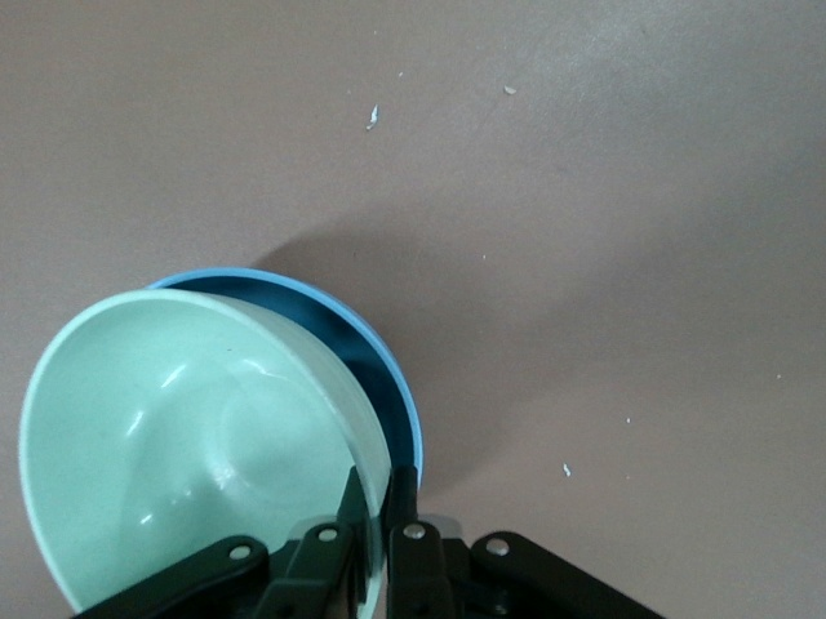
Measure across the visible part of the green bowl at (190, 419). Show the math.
Physical size: about 12.0 cm
Edge pixels: (20, 447), (388, 455)
Apparent size = sqrt((388 - 20)^2 + (455 - 447)^2) = 368 px
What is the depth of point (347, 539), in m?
0.115
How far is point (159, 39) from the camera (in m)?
0.211
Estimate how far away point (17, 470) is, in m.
0.250
